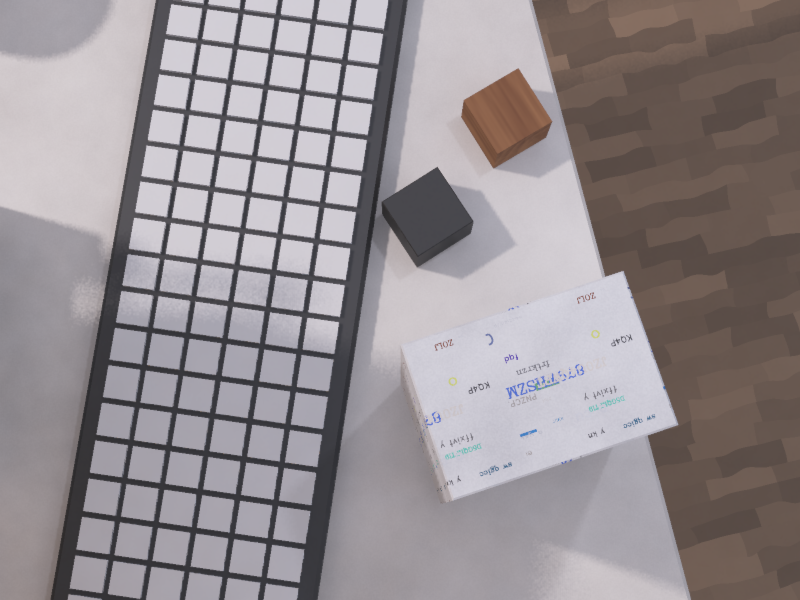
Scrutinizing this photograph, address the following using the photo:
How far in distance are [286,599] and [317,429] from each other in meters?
0.085

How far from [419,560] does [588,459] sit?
100 millimetres

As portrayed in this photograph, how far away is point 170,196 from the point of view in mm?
758

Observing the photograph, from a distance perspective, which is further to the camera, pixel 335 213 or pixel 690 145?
pixel 690 145

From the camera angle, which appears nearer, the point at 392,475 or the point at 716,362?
the point at 392,475

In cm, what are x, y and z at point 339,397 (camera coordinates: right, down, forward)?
(-3.0, 4.9, 74.4)

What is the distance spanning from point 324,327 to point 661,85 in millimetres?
879

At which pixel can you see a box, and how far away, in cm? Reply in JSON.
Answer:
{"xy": [533, 387], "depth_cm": 57.9}

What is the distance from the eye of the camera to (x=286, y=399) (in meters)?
0.741

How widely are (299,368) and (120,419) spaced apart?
9.2 cm

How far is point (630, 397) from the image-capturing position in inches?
22.77

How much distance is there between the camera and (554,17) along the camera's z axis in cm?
154.6

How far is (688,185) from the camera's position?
1520mm

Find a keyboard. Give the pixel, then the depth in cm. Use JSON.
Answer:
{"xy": [232, 302], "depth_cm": 75.1}

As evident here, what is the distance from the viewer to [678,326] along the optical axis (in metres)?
1.500

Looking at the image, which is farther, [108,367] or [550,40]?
[550,40]

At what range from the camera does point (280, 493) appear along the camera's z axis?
735mm

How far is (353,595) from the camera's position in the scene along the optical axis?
0.744 meters

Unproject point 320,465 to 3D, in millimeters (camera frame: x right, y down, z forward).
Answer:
(-40, 82, 739)
